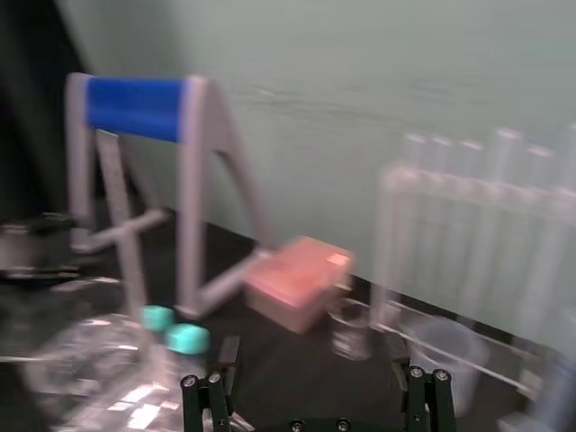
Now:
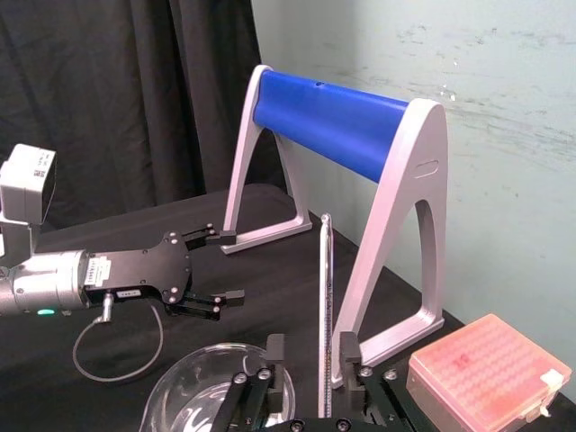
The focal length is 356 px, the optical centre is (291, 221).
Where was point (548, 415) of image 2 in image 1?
[349, 289]
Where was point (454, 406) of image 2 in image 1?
[275, 294]
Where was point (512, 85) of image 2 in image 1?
[301, 75]
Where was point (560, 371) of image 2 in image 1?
[345, 255]
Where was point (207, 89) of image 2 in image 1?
[37, 112]
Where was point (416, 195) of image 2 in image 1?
[211, 147]
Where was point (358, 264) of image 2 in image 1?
[183, 209]
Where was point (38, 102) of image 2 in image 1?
out of view
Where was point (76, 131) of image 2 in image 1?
out of view
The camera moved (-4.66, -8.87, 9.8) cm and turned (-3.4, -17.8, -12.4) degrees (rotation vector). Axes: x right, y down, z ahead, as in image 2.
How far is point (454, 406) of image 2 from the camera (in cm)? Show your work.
Match in image 1: (275, 294)
Lens distortion: small
With the camera's turn undone = (275, 294) rotated by (3.4, 17.8, 12.4) degrees = (373, 281)
Shift in y = 281 - 406 = -125 px
Pixels from centre = 281 - 221 = 60 px
Depth = (focal length * move down - pixels from centre * move ahead) / shift = (356 * (-8.87) - 60 * 9.8) / (-125) = (-3157.72 - 588) / (-125) = -3745.72 / (-125) = 30.0 cm
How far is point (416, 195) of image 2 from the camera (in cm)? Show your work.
Match in image 1: (211, 147)
Lens distortion: small
With the camera's turn undone = (211, 147) rotated by (3.4, 17.8, 12.4) degrees = (342, 122)
Shift in x = 342 - 416 = -74 px
Pixels from centre = 342 - 291 = 51 px
Depth = (focal length * move right - pixels from centre * move ahead) / shift = (356 * (-4.66) - 51 * 9.8) / (-74) = (-1658.96 - 499.8) / (-74) = -2158.76 / (-74) = 29.2 cm
